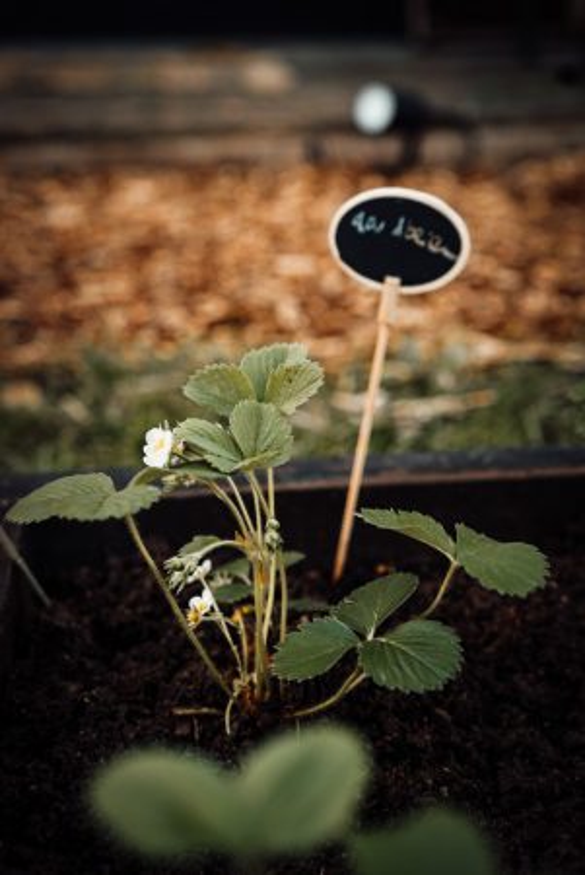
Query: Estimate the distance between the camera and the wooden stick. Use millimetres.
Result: About 784 millimeters from the camera.
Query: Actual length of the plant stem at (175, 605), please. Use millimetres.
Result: I'd guess 92 millimeters.
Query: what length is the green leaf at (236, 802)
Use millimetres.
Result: It comes to about 85 millimeters.
